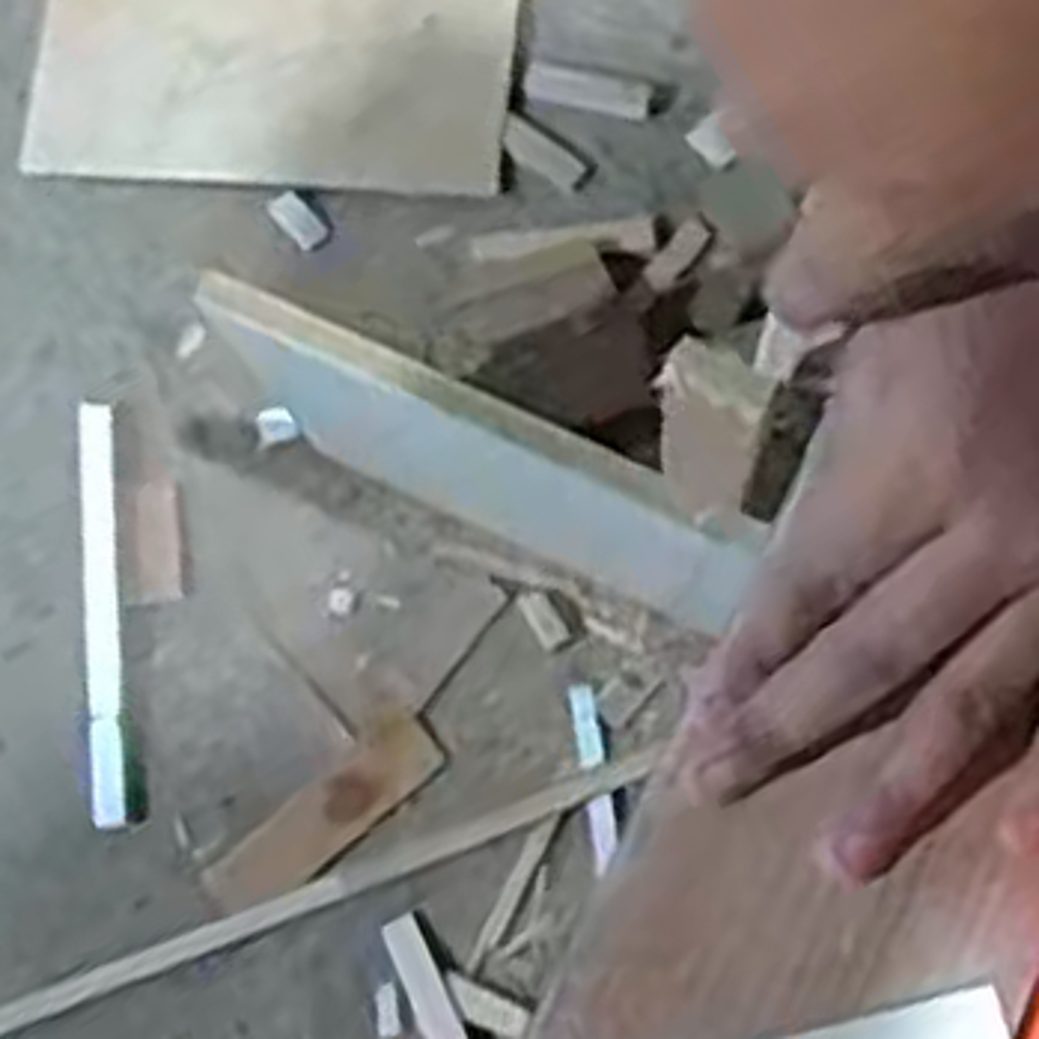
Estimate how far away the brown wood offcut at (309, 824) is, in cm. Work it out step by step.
Edge pixels: (218, 908), (431, 731)
Real size ≈ 17.5 cm
Size in the image = √((431 - 218)² + (908 - 731)²) = 277 px
Focal length ≈ 1850 px
Depth = focal length · real size / size in the image = 1850 · 17.5 / 277 = 116.9 cm
